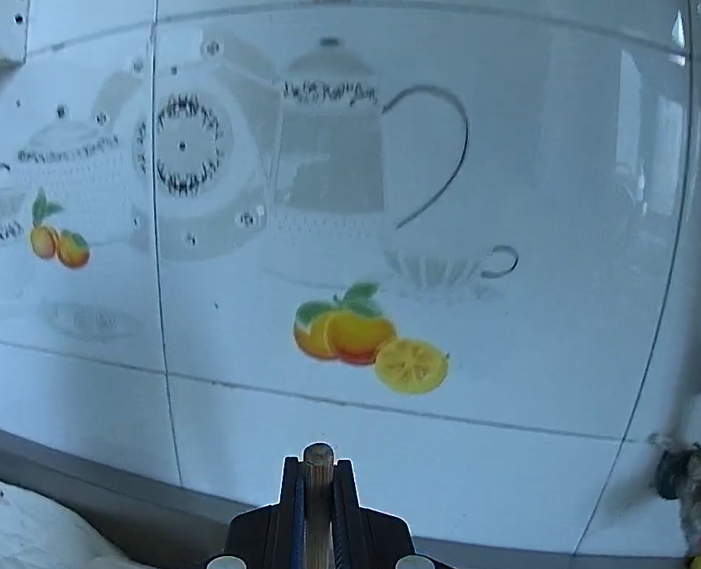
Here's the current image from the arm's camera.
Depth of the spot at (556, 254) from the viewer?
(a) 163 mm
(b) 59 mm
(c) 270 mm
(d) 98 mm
c
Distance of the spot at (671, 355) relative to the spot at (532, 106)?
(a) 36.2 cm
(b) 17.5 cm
b
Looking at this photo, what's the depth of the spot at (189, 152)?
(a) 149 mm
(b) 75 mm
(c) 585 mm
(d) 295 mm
d
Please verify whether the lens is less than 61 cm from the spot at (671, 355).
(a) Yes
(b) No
a
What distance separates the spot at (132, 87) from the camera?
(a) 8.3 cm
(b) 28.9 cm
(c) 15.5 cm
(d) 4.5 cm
b
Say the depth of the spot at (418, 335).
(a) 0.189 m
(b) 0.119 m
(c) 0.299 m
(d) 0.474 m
c
